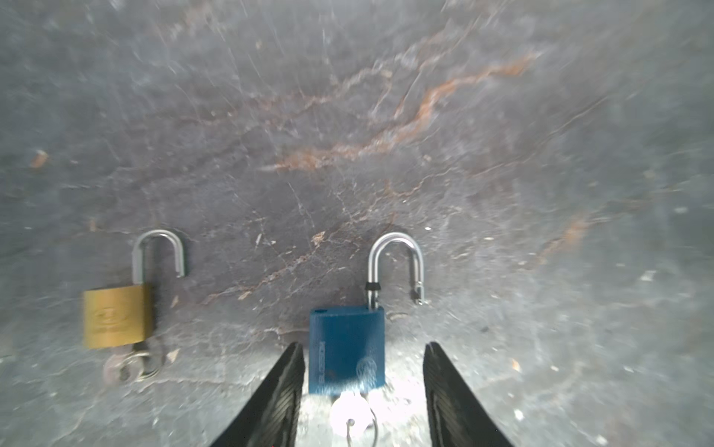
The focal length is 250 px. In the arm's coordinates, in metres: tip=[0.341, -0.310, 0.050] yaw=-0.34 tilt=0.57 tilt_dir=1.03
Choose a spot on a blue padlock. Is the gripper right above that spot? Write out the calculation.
Blue padlock: pixel (348, 328)
Where the gripper would land: (352, 334)
Error right in the picture ≈ -0.002 m
Error up in the picture ≈ 0.002 m
Picture right, in the arm's axes = (cos(yaw), sin(yaw)) = (cos(-0.34), sin(-0.34)) = (0.943, -0.333)
Picture up, in the arm's axes = (-sin(yaw), cos(yaw)) = (0.333, 0.943)
Move = error right * picture right + error up * picture up = -0.002 * (0.943, -0.333) + 0.002 * (0.333, 0.943) = (-0.001, 0.003) m
Target = tip + move = (0.341, -0.310) + (-0.001, 0.003) = (0.340, -0.307) m
Distance to move = sqrt((-0.001)^2 + 0.003^2) = 0.003 m
Lined up (within 0.02 m)? 0.003 < 0.02, so yes
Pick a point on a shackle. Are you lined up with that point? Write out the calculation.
Shackle: pixel (395, 236)
Where the gripper would land: (352, 334)
Error right in the picture ≈ 0.025 m
Error up in the picture ≈ 0.044 m
Picture right, in the arm's axes = (cos(yaw), sin(yaw)) = (cos(-0.34), sin(-0.34)) = (0.943, -0.333)
Picture up, in the arm's axes = (-sin(yaw), cos(yaw)) = (0.333, 0.943)
Move = error right * picture right + error up * picture up = 0.025 * (0.943, -0.333) + 0.044 * (0.333, 0.943) = (0.038, 0.033) m
Target = tip + move = (0.341, -0.310) + (0.038, 0.033) = (0.379, -0.277) m
Distance to move = sqrt(0.038^2 + 0.033^2) = 0.050 m
Lined up (within 0.02 m)? 0.050 >= 0.02, so no
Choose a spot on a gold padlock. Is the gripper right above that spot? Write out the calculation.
Gold padlock: pixel (117, 309)
Where the gripper would land: (352, 334)
Error right in the picture ≈ -0.107 m
Error up in the picture ≈ 0.013 m
Picture right, in the arm's axes = (cos(yaw), sin(yaw)) = (cos(-0.34), sin(-0.34)) = (0.943, -0.333)
Picture up, in the arm's axes = (-sin(yaw), cos(yaw)) = (0.333, 0.943)
Move = error right * picture right + error up * picture up = -0.107 * (0.943, -0.333) + 0.013 * (0.333, 0.943) = (-0.097, 0.048) m
Target = tip + move = (0.341, -0.310) + (-0.097, 0.048) = (0.244, -0.262) m
Distance to move = sqrt((-0.097)^2 + 0.048^2) = 0.108 m
Lined up (within 0.02 m)? 0.108 >= 0.02, so no
